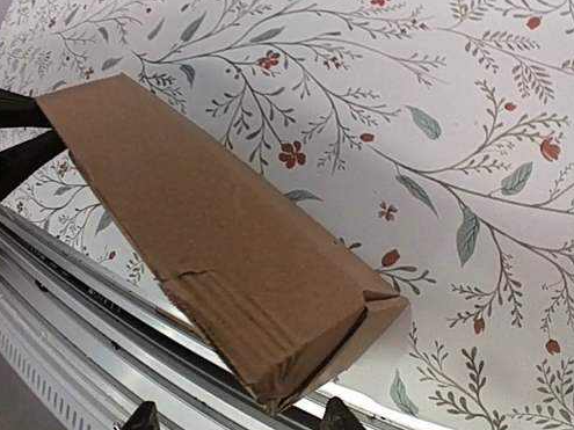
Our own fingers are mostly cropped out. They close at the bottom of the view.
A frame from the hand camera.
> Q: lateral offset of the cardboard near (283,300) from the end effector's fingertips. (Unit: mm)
13 mm right
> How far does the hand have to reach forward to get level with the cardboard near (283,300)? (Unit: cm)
~2.5 cm
